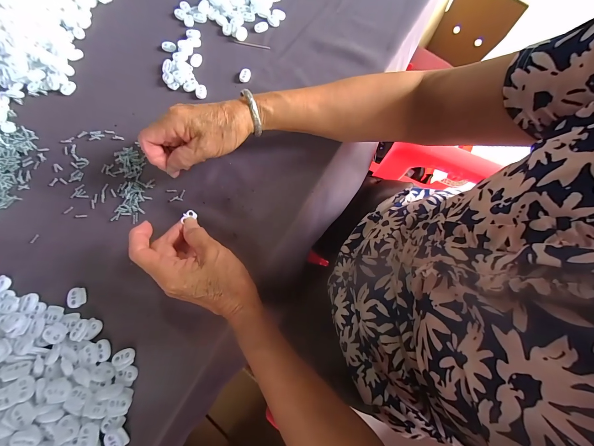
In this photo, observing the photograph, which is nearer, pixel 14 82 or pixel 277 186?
pixel 277 186

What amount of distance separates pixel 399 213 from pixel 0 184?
52.3cm

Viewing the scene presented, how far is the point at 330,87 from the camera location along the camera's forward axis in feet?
1.01

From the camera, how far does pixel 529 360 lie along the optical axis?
14.7cm

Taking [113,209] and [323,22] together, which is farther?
[323,22]

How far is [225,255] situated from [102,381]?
7.28 inches

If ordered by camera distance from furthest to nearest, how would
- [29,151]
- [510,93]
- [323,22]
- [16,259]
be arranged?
1. [323,22]
2. [29,151]
3. [16,259]
4. [510,93]

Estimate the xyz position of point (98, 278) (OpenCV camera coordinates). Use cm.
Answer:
(-23.6, 6.6, 30.4)

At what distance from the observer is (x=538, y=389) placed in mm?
140

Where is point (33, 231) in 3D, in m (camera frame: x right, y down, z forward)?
(-0.329, 0.011, 0.319)

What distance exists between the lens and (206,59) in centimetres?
40.1

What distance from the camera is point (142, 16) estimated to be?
437 mm

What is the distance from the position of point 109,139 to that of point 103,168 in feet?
0.15

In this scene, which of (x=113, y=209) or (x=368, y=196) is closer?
(x=113, y=209)

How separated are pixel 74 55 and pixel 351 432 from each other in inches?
24.59

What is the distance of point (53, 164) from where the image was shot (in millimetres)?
346

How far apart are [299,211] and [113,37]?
16.91 inches

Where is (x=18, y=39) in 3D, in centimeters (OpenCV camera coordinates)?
(-42.2, -27.8, 38.8)

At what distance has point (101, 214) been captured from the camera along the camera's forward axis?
1.071 ft

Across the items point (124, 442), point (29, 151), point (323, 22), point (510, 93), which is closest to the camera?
point (510, 93)

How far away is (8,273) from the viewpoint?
30.3cm

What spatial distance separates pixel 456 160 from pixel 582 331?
296 millimetres

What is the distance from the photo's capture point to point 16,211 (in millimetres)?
326
